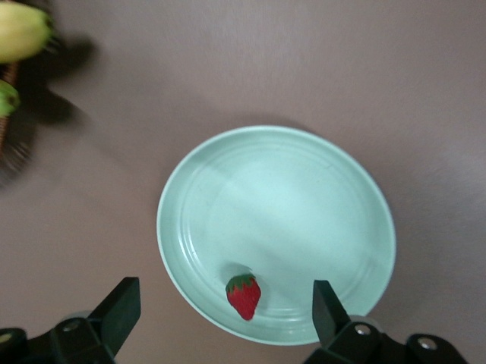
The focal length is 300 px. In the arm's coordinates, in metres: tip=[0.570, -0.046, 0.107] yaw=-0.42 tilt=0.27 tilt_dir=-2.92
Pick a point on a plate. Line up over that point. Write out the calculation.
Plate: at (267, 201)
Going straight down, the gripper lands at: (259, 225)
Error right in the image ≈ 0.008 m
Error up in the image ≈ 0.024 m
Image right, in the arm's axes = (cos(yaw), sin(yaw)) = (cos(-0.42), sin(-0.42)) = (0.913, -0.408)
Image up, in the arm's axes = (-sin(yaw), cos(yaw)) = (0.408, 0.913)
Move = error right · image right + error up · image up = 0.008 · (0.913, -0.408) + 0.024 · (0.408, 0.913) = (0.017, 0.019) m
New position = tip + move = (0.570, -0.046) + (0.017, 0.019) = (0.587, -0.027) m
Distance to move = √(0.017² + 0.019²) = 0.025 m
Lined up before moving (within 0.02 m)? 0.025 ≥ 0.02, so no
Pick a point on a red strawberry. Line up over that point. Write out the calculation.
Red strawberry: at (244, 292)
Going straight down, the gripper lands at: (259, 225)
Error right in the image ≈ -0.012 m
Error up in the image ≈ -0.060 m
Image right, in the arm's axes = (cos(yaw), sin(yaw)) = (cos(-0.42), sin(-0.42)) = (0.913, -0.408)
Image up, in the arm's axes = (-sin(yaw), cos(yaw)) = (0.408, 0.913)
Move = error right · image right + error up · image up = -0.012 · (0.913, -0.408) + (-0.060) · (0.408, 0.913) = (-0.035, -0.050) m
New position = tip + move = (0.570, -0.046) + (-0.035, -0.050) = (0.535, -0.096) m
Distance to move = √((-0.035)² + (-0.050)²) = 0.061 m
Lined up before moving (within 0.02 m)? 0.061 ≥ 0.02, so no
